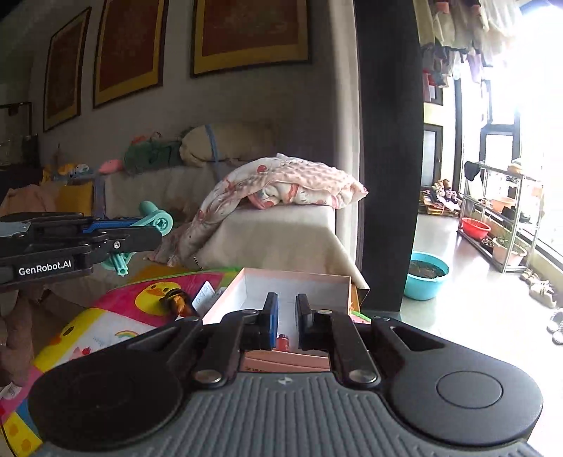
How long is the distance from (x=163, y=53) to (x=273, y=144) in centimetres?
98.8

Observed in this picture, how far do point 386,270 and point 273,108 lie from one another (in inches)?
38.03

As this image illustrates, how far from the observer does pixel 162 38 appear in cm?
115.9

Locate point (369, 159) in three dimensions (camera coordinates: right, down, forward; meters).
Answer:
(0.313, -0.289, 0.913)

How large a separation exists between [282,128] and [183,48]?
0.827 metres

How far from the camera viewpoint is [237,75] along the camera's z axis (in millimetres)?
1200

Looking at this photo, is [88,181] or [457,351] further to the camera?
[88,181]

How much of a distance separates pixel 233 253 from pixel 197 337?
20.83 inches

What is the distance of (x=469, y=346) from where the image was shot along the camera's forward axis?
0.951 m

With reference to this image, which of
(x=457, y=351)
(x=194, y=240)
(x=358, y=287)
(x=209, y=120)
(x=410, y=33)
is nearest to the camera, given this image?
(x=457, y=351)

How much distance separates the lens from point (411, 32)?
739 millimetres

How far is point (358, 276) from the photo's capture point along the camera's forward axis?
0.552 metres

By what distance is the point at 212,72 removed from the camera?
3.980ft

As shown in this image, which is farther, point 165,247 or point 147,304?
point 165,247

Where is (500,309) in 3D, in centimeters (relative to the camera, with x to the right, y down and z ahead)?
(129.7, 43.4, 113.5)

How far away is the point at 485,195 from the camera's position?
198.6 centimetres

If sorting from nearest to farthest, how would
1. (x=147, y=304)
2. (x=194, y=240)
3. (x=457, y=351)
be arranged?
(x=457, y=351) < (x=147, y=304) < (x=194, y=240)

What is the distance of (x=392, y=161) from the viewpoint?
92.9 centimetres

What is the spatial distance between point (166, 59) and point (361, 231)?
1494mm

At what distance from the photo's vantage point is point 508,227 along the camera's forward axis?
1.614 meters

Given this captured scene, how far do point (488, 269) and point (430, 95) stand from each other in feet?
8.106

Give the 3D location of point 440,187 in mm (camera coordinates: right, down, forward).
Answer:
(2024, -644, 2946)

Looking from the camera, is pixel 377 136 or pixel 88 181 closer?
pixel 377 136
